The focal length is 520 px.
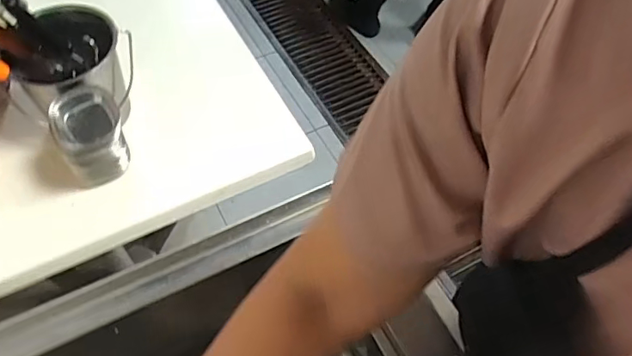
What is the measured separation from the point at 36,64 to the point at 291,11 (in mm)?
1638

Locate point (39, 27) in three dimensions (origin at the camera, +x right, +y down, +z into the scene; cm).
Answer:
(-37.2, -20.3, 67.2)

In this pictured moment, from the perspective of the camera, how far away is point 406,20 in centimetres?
219.0

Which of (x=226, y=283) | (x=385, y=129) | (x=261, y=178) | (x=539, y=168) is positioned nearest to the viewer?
(x=539, y=168)

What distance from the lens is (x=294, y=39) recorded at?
2105 mm

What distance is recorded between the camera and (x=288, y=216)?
0.67 meters

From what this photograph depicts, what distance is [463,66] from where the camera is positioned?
23.2cm

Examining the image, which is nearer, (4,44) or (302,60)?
(4,44)

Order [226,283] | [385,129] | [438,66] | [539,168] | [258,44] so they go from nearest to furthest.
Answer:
[539,168]
[438,66]
[385,129]
[226,283]
[258,44]

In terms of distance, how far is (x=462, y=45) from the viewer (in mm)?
226

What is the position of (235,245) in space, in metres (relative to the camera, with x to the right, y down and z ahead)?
(-0.101, 0.084, 0.644)

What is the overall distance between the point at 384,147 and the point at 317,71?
1.71 metres

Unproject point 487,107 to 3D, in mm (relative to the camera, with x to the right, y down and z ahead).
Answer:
(72, -30, 222)

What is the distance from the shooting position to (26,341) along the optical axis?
566 millimetres

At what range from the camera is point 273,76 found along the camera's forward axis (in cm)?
185.8

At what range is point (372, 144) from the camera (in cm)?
29.6

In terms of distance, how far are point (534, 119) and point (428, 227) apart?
0.08 m

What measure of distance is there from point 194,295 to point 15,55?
0.40 meters

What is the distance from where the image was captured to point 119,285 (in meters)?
0.62

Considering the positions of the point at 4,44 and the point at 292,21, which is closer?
the point at 4,44

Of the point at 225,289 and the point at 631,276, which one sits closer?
the point at 631,276

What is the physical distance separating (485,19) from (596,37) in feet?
0.14

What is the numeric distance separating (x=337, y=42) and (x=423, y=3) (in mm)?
447
